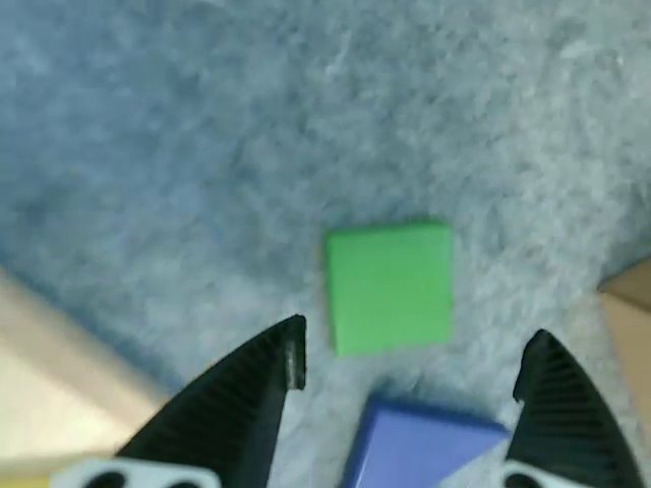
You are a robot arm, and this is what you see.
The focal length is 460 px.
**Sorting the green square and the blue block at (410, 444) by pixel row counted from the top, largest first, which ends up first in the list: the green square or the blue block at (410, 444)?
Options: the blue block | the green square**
the blue block

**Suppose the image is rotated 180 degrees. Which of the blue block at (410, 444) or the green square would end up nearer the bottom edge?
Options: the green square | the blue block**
the green square

